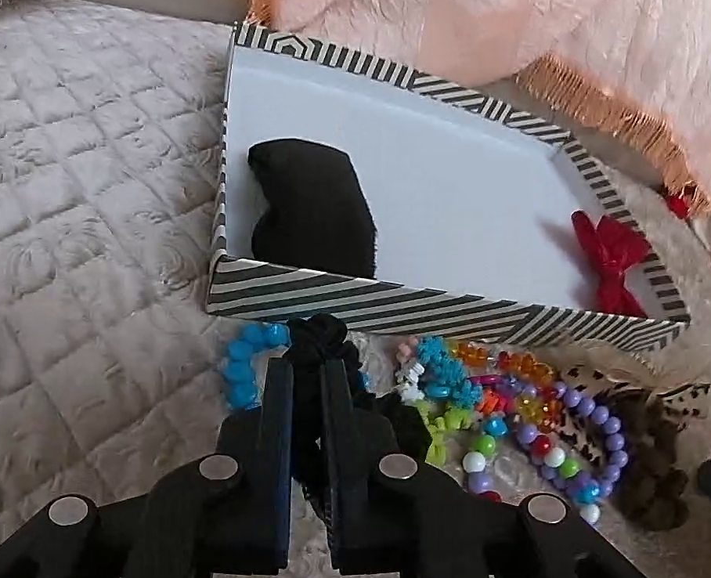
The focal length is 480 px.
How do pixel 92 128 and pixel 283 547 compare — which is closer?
pixel 283 547

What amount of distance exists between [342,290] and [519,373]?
0.106 meters

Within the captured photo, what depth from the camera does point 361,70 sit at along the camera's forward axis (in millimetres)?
345

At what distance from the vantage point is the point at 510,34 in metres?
0.408

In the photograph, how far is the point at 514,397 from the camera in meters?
0.205

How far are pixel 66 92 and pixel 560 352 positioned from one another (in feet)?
1.092

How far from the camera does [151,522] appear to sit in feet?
0.211

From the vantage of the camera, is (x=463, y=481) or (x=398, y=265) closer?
(x=463, y=481)

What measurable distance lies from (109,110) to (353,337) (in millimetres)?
198

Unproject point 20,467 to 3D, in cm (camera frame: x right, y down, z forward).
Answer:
(-10.5, 6.0, 12.0)

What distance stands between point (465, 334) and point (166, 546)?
0.619ft

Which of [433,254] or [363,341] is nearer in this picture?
[363,341]

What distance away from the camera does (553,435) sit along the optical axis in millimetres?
220

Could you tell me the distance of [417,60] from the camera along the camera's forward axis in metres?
0.425

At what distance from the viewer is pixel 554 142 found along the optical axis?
1.407 feet

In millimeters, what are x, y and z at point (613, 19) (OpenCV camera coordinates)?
(288, -280, 407)

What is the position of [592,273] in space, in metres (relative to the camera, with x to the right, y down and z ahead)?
(0.183, -0.009, 0.340)

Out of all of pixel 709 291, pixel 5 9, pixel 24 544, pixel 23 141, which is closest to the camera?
pixel 24 544

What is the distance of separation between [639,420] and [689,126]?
511 millimetres

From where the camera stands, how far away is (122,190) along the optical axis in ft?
0.705

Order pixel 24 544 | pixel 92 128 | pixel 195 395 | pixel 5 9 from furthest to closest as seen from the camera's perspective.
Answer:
1. pixel 5 9
2. pixel 92 128
3. pixel 195 395
4. pixel 24 544

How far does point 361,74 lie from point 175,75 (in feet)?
0.462

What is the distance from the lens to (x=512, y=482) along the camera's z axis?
19.4cm
